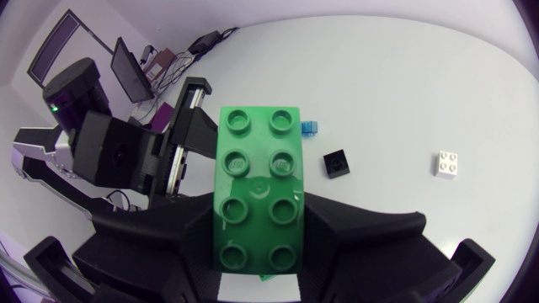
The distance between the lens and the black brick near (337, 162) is 25 centimeters.
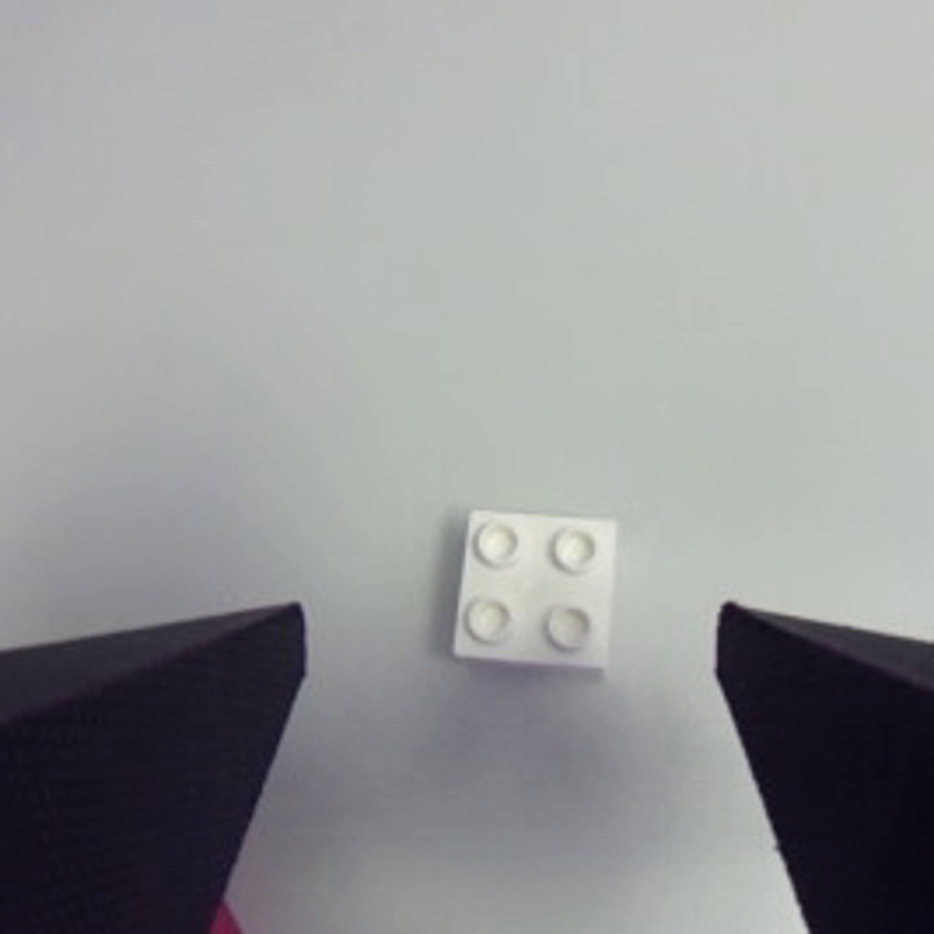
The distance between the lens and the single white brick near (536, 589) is 16 centimeters.
